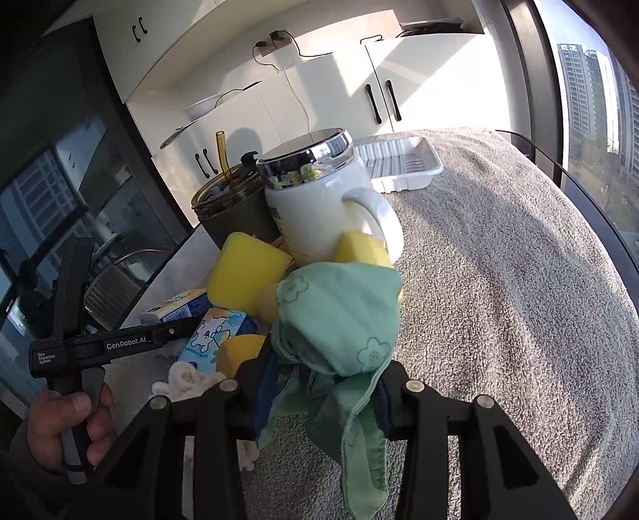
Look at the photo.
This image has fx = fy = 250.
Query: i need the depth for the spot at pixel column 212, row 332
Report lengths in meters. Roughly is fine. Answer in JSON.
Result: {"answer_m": 0.19}
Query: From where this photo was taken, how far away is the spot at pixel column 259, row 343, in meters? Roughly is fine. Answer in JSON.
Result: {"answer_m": 0.14}
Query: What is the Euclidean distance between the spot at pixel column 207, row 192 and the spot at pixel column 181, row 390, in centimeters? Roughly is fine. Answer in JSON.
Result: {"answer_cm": 19}
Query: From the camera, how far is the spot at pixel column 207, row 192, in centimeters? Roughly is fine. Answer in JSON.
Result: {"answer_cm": 22}
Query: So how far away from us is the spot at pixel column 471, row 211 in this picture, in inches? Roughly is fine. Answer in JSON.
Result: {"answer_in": 9}
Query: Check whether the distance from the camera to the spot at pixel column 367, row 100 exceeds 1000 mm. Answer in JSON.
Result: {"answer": false}
